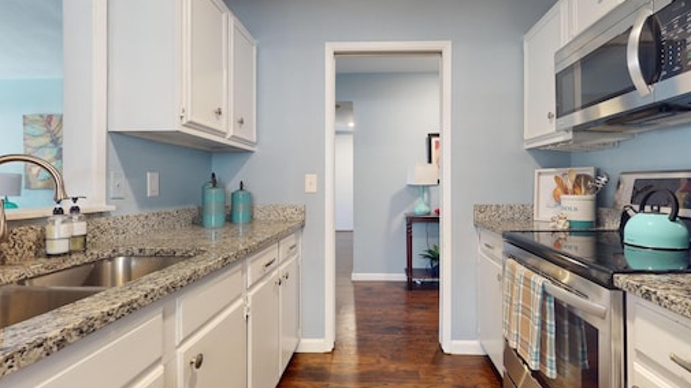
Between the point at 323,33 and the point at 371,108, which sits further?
the point at 371,108

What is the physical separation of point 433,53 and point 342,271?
9.96 ft

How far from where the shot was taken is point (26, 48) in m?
3.46

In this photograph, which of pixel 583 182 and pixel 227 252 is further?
pixel 583 182

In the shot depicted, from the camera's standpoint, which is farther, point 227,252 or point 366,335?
point 366,335

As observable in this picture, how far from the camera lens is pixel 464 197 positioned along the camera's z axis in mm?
2319

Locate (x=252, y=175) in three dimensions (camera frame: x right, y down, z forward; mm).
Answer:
(-616, -128, 2446)

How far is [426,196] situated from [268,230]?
2.48 m

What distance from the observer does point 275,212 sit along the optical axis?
242 cm

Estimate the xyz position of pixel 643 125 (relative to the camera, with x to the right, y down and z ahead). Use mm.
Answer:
(1298, -301, 1451)

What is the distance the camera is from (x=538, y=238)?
1506 mm

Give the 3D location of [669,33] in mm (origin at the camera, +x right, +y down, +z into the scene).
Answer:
(988, -490, 1002)

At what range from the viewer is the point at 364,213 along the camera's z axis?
416 cm

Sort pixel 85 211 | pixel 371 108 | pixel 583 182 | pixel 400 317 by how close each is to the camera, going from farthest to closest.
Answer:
pixel 371 108, pixel 400 317, pixel 583 182, pixel 85 211

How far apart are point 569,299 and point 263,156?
1.94m

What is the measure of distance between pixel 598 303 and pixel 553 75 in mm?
1345

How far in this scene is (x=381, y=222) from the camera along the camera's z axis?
4156mm

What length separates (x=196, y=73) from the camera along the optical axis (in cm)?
167

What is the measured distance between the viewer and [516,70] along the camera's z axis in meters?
2.26

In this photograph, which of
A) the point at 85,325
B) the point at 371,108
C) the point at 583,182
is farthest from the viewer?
the point at 371,108

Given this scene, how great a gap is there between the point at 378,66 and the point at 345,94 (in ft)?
1.72

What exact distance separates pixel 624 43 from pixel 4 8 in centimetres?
390

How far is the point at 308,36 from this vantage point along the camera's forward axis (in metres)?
2.39
